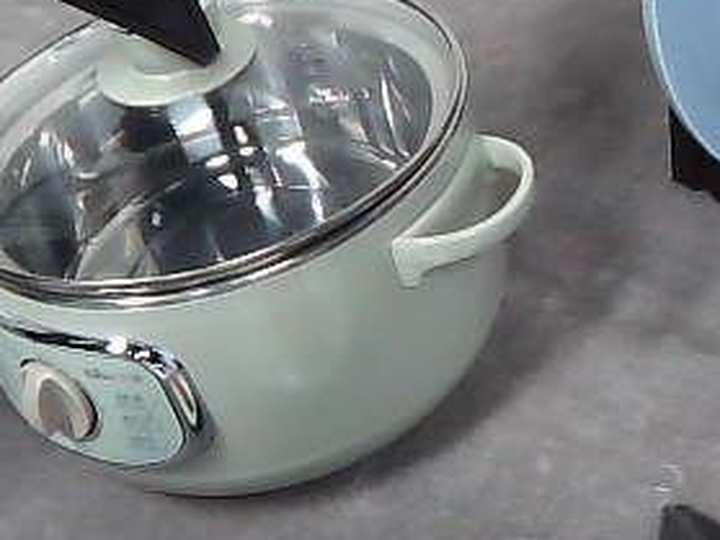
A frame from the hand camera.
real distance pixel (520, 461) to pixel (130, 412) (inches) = 6.7
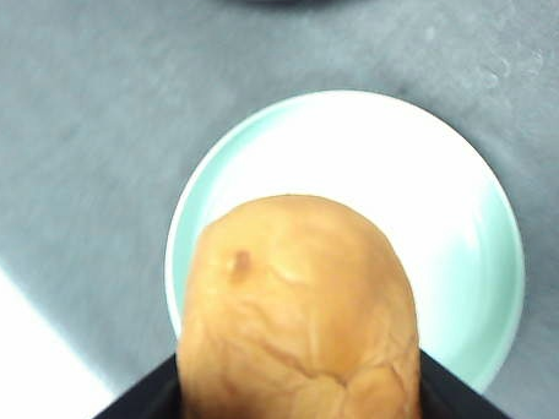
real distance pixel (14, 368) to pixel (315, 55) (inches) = 10.3
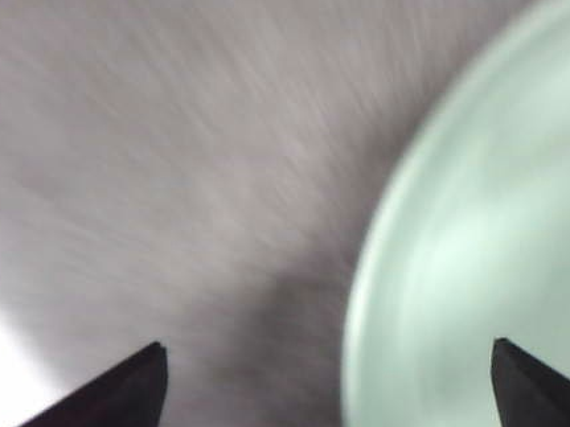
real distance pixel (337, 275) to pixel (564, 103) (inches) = 2.8
